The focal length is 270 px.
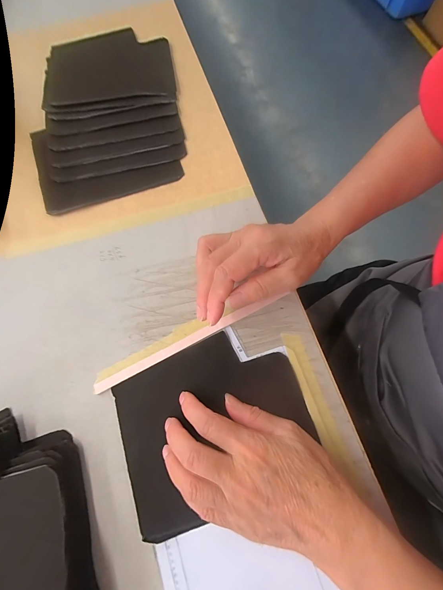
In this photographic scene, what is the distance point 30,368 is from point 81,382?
5.6cm

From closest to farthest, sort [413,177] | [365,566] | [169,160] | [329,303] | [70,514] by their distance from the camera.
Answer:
[365,566], [70,514], [413,177], [169,160], [329,303]

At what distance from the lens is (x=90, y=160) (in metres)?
0.338

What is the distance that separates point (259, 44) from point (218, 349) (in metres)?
1.816

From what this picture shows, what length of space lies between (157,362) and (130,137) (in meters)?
0.284

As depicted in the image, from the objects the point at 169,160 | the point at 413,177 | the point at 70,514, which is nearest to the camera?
the point at 70,514

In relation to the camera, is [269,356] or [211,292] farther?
[269,356]

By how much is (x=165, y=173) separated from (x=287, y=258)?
0.664ft

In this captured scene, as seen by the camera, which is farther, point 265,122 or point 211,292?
point 265,122

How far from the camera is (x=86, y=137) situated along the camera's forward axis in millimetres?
345

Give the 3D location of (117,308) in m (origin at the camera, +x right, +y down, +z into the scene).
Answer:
(-0.111, 0.015, 0.290)

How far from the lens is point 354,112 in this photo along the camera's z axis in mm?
1229

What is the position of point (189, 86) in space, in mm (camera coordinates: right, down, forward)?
(-45, -293, 378)

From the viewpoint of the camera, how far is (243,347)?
0.277 metres

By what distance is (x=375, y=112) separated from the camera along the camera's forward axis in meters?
1.212

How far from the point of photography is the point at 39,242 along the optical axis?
311 mm

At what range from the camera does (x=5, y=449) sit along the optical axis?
0.231 meters

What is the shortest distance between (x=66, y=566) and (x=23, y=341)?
0.648 ft

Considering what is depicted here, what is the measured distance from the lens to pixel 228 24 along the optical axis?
1503 millimetres

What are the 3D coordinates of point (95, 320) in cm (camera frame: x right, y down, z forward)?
(-13.4, 2.7, 28.8)

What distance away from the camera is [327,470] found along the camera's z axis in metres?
0.205

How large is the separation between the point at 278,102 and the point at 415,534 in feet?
5.193

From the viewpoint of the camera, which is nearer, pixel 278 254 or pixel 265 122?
pixel 278 254
